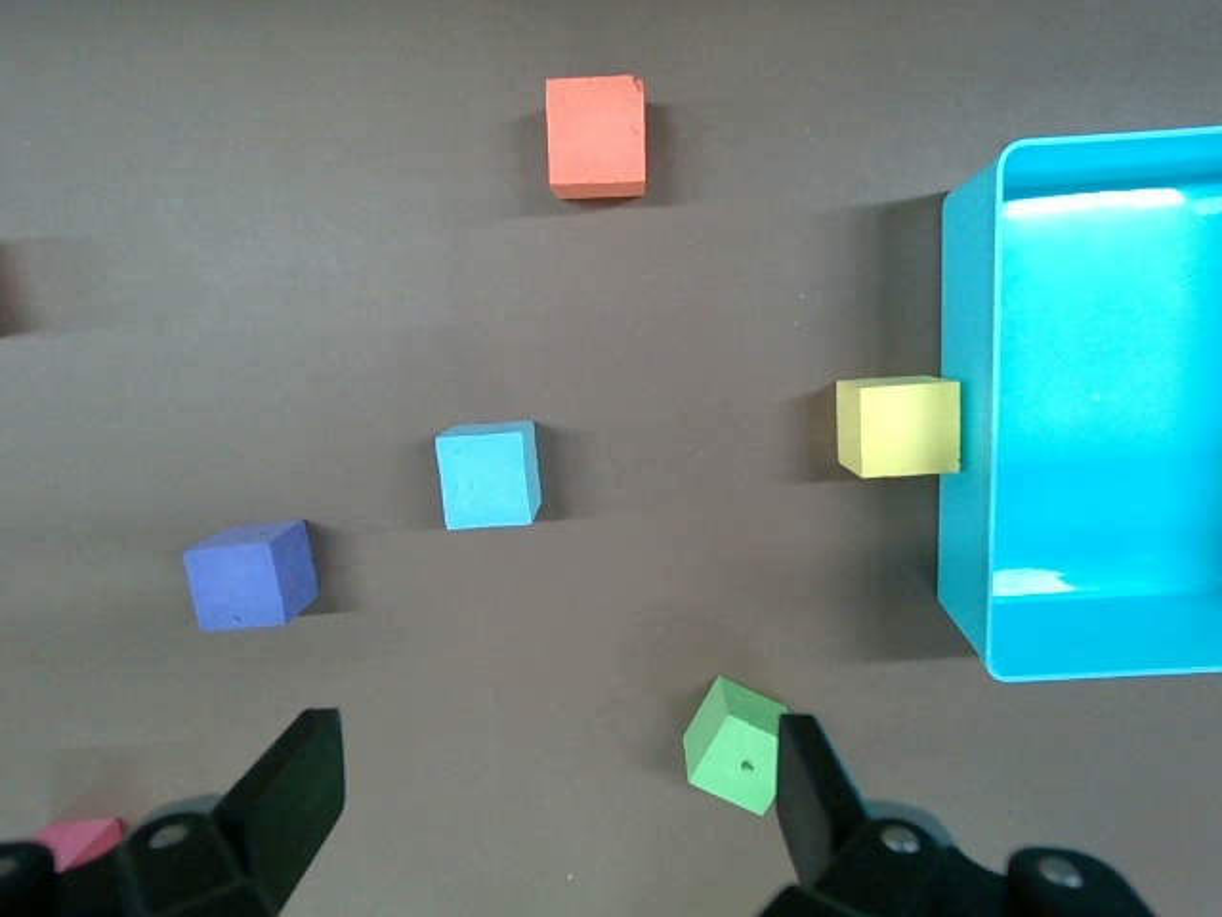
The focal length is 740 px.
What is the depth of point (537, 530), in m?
0.555
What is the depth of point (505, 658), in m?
0.574
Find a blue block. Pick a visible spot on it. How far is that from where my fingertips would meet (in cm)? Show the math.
Where the fingertips would meet: at (567, 730), depth ≈ 16.4 cm
Blue block: at (252, 577), depth ≈ 50.5 cm
Forward = object depth − fingertip depth = 50.5 − 16.4 = 34.1 cm
Right of the fingertips ≈ -23.8 cm
Down from the fingertips ≈ 2.0 cm
Total distance = √(forward² + right² + down²) = √(34.1² + (-23.8)² + 2.0²) = 41.6 cm
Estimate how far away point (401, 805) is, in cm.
59.9
